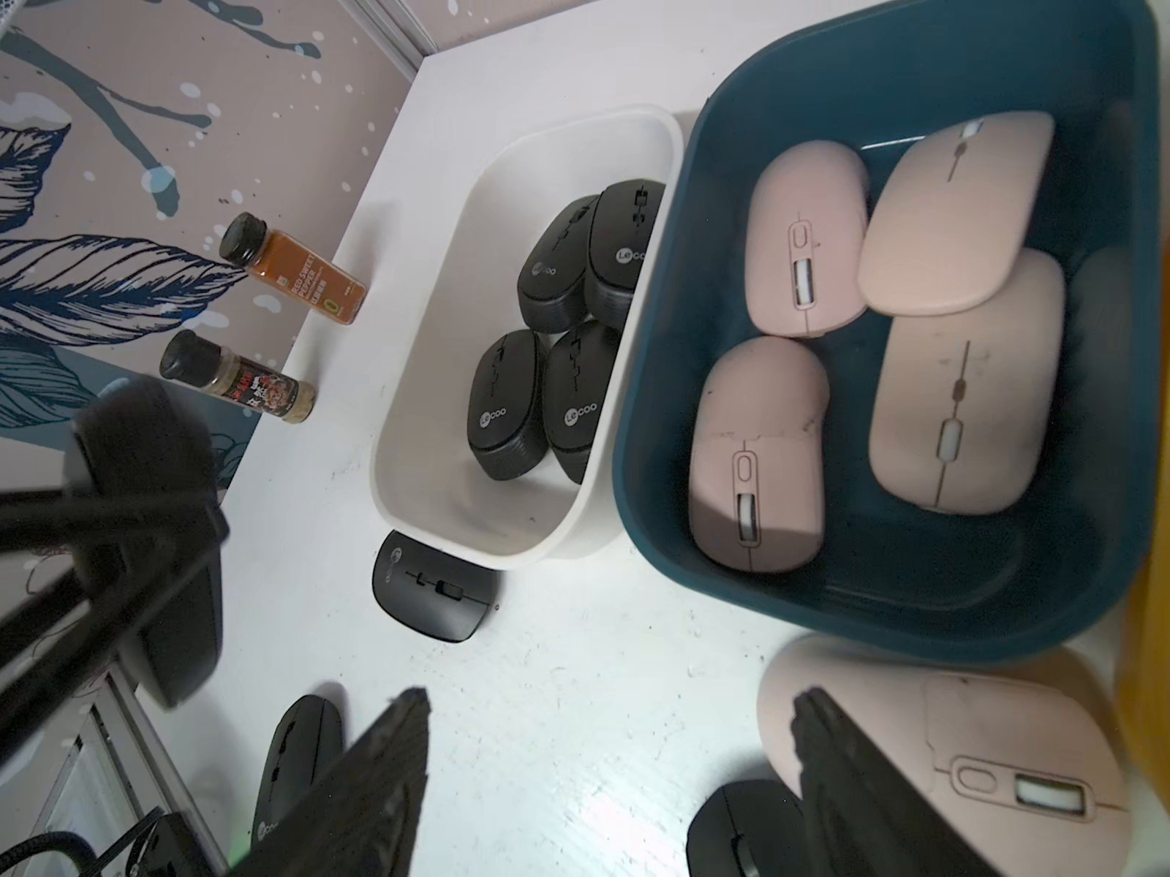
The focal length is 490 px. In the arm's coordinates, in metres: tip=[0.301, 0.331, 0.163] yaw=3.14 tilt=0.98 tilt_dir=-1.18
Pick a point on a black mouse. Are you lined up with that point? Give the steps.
Black mouse: at (744, 829)
Where the gripper would land, going straight down: (775, 686)
Gap right in the image ≈ -0.016 m
Gap up in the image ≈ -0.046 m
Image right, in the arm's axes = (cos(yaw), sin(yaw)) = (cos(3.14), sin(3.14)) = (-1.000, 0.002)
Image up, in the arm's axes = (-sin(yaw), cos(yaw)) = (-0.002, -1.000)
Move = gap right × image right + gap up × image up = -0.016 × (-1.000, 0.002) + (-0.046) × (-0.002, -1.000) = (0.016, 0.046) m
Target = tip + move = (0.301, 0.331) + (0.016, 0.046) = (0.317, 0.377) m
Length of the move = √(0.016² + 0.046²) = 0.049 m
Lined up (within 0.02 m)? 0.049 ≥ 0.02, so no
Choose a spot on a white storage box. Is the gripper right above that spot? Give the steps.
White storage box: at (428, 458)
Where the gripper would land, going straight down: (775, 686)
Gap right in the image ≈ -0.199 m
Gap up in the image ≈ 0.121 m
Image right, in the arm's axes = (cos(yaw), sin(yaw)) = (cos(3.14), sin(3.14)) = (-1.000, 0.002)
Image up, in the arm's axes = (-sin(yaw), cos(yaw)) = (-0.002, -1.000)
Move = gap right × image right + gap up × image up = -0.199 × (-1.000, 0.002) + 0.121 × (-0.002, -1.000) = (0.199, -0.121) m
Target = tip + move = (0.301, 0.331) + (0.199, -0.121) = (0.500, 0.210) m
Length of the move = √(0.199² + (-0.121)²) = 0.233 m
Lined up (within 0.02 m)? 0.233 ≥ 0.02, so no
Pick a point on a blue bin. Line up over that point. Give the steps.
Blue bin: at (920, 582)
Where the gripper would land, going straight down: (775, 686)
Gap right in the image ≈ 0.060 m
Gap up in the image ≈ 0.036 m
Image right, in the arm's axes = (cos(yaw), sin(yaw)) = (cos(3.14), sin(3.14)) = (-1.000, 0.002)
Image up, in the arm's axes = (-sin(yaw), cos(yaw)) = (-0.002, -1.000)
Move = gap right × image right + gap up × image up = 0.060 × (-1.000, 0.002) + 0.036 × (-0.002, -1.000) = (-0.060, -0.036) m
Target = tip + move = (0.301, 0.331) + (-0.060, -0.036) = (0.241, 0.295) m
Length of the move = √((-0.060)² + (-0.036)²) = 0.070 m
Already lined up (within 0.02 m)? 0.070 ≥ 0.02, so no
